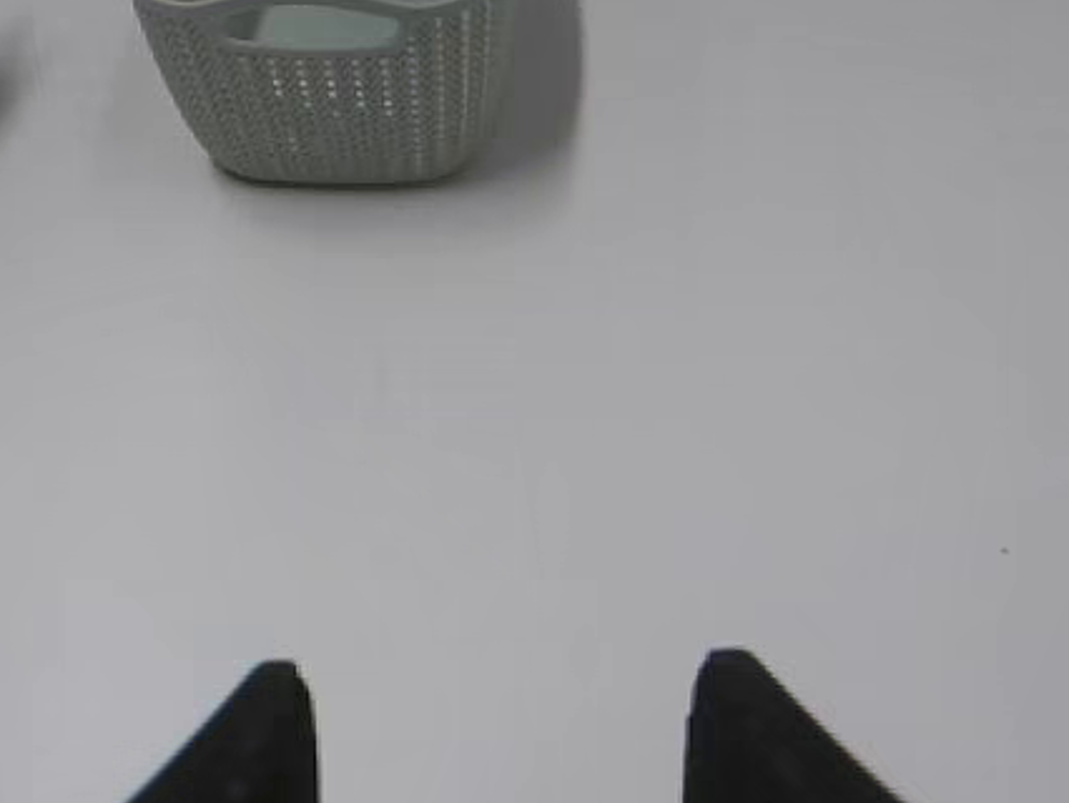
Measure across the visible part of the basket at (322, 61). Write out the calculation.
True size ~ 13.4 cm
Opposite edges: (156, 60), (505, 60)
Size in pixels = 505 - 156 = 349 px
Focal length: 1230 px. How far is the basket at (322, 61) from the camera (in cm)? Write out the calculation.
Distance from the camera = focal length * true size / size in pixels = 1230 * 13.4 / 349 = 47.2 cm
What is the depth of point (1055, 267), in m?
0.468
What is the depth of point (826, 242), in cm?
48.2
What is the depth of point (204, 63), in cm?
46.6
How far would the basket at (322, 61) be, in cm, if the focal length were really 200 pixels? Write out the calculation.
Distance from the camera = focal length * true size / size in pixels = 200 * 13.4 / 349 = 7.7 cm
